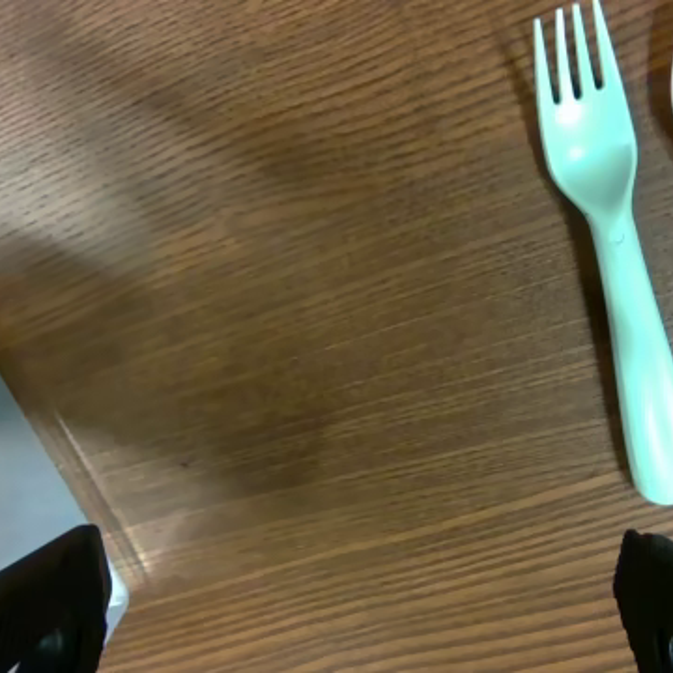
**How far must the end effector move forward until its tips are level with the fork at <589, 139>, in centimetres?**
11.0 cm in the pointing direction.

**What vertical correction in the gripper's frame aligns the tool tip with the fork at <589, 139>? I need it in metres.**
Move 0.050 m up.

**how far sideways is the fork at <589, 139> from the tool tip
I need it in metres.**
Around 0.060 m right.

